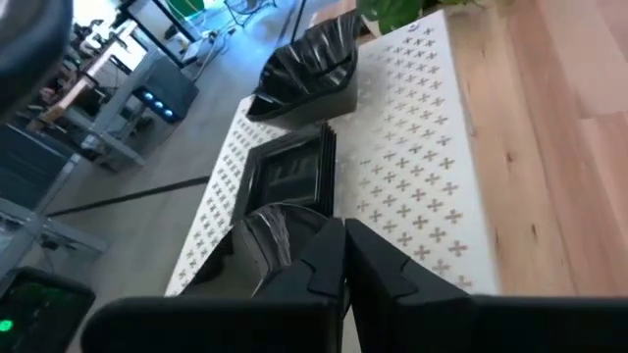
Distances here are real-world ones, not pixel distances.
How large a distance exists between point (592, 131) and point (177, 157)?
288.6 centimetres

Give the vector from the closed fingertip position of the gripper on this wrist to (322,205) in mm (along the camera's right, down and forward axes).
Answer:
(-7, -5, 62)

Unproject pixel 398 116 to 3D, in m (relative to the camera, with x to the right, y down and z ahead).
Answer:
(0.054, -0.041, 0.207)

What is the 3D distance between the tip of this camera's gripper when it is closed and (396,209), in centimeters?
6.8

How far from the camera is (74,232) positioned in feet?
7.942

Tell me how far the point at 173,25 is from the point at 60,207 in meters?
2.515

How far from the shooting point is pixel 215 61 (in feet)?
12.194

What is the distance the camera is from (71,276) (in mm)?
2369

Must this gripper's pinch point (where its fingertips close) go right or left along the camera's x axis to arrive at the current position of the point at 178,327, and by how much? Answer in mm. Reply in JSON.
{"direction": "left", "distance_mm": 26}

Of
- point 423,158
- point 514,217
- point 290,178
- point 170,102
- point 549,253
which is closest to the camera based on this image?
point 423,158

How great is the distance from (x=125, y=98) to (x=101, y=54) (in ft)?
1.588

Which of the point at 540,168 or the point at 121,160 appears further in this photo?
the point at 121,160

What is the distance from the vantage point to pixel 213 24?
408.9 centimetres

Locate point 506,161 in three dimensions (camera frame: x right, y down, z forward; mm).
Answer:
(178, -17, 295)

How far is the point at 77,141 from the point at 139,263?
1771 mm

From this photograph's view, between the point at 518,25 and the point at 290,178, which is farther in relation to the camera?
the point at 518,25

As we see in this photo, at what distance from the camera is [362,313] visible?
0.082 metres

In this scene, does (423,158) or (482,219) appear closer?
(482,219)

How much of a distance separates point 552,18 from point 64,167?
4453 millimetres

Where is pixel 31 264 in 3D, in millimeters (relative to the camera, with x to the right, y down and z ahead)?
(-2032, 604, 2249)

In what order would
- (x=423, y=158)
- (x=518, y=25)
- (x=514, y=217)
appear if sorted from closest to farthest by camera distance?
1. (x=423, y=158)
2. (x=514, y=217)
3. (x=518, y=25)

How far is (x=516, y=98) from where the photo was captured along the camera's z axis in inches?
12.87

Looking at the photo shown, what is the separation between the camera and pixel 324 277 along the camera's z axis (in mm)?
66

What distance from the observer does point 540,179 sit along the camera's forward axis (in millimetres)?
269

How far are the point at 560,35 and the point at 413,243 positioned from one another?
0.343m

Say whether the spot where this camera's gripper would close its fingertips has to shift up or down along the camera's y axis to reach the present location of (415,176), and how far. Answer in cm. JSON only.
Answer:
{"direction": "up", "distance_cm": 2.1}

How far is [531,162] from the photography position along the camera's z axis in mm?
282
